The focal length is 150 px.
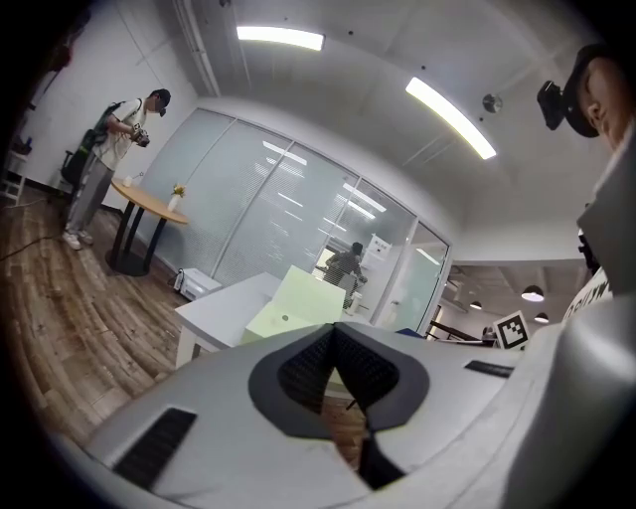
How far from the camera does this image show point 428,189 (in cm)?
218.2

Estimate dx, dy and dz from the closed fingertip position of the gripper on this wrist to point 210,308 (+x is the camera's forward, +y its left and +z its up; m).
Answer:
(0.235, 0.325, -0.109)

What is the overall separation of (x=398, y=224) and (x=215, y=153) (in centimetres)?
284.0

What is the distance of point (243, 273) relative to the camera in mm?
1660

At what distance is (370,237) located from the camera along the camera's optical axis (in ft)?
6.397

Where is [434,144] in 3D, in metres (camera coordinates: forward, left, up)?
(1.724, -1.738, 1.663)

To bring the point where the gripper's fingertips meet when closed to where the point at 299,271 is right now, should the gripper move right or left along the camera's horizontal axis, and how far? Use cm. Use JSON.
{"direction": "left", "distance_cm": 12.8}

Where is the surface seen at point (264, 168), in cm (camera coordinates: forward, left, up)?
(174.0, 76.6, 107.6)

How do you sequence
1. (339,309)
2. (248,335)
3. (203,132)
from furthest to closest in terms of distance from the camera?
1. (203,132)
2. (339,309)
3. (248,335)

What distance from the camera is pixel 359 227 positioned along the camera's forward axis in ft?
6.321

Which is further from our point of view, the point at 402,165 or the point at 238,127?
the point at 402,165

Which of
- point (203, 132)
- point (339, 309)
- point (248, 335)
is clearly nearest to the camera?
point (248, 335)

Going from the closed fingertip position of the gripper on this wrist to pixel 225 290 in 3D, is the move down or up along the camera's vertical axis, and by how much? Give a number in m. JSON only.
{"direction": "down", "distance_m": 0.100}

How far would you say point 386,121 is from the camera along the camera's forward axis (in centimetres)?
191.9

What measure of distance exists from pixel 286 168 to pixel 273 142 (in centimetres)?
47.9

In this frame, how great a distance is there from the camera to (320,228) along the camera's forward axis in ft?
6.035

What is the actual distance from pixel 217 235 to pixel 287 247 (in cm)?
90.6

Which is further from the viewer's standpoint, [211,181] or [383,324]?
[383,324]

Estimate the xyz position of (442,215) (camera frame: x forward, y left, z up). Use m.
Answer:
(2.229, -2.128, 0.636)

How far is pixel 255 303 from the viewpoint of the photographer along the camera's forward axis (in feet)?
1.802

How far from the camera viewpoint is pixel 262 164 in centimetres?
173.6

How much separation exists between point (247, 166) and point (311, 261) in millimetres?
1514

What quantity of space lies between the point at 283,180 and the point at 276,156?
38.4 cm

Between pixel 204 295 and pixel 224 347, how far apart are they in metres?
1.426

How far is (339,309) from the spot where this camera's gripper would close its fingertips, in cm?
62.6

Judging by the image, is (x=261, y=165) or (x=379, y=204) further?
(x=379, y=204)

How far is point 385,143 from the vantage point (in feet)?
6.691
